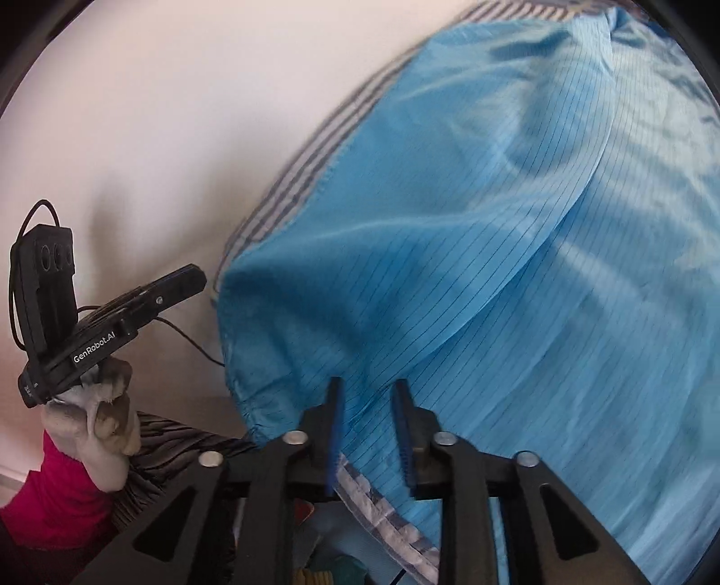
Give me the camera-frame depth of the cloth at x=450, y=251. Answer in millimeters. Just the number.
119

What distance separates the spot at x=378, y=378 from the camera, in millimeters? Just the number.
129

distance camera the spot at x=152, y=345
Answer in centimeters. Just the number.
34.0

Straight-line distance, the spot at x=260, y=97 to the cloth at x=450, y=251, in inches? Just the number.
11.4

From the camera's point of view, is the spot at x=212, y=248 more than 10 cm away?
Yes.

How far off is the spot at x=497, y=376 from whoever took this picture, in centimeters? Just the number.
10.5

